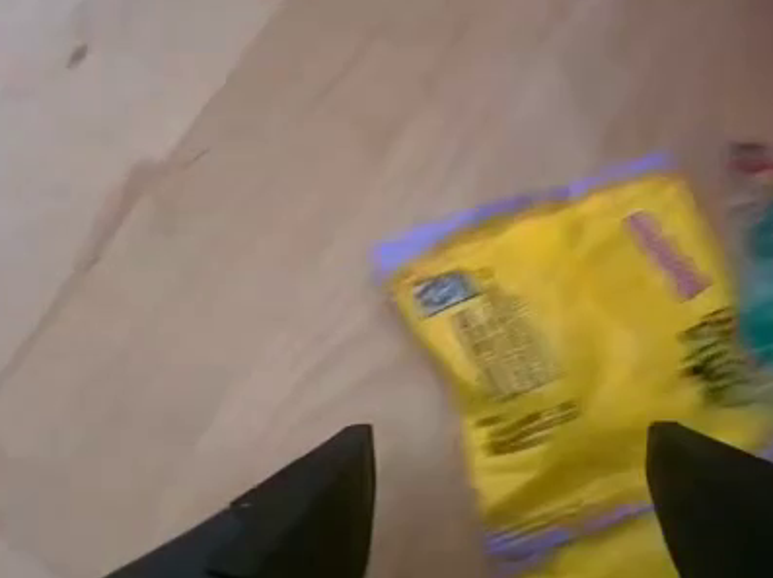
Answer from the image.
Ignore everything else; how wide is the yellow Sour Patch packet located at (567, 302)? Just about 7.1 centimeters.
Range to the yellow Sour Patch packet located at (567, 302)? 14.7 centimeters, roughly.
